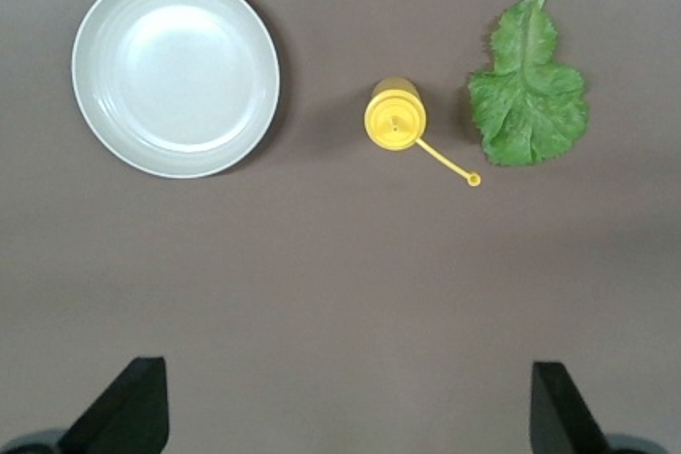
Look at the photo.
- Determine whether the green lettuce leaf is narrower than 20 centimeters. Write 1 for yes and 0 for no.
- 1
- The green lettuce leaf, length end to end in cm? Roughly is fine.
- Around 14 centimeters, longest side.
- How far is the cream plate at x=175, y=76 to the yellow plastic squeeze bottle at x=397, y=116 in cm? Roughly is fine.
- My estimate is 26 centimeters.
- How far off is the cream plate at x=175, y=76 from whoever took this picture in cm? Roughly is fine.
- Estimated at 61 centimeters.
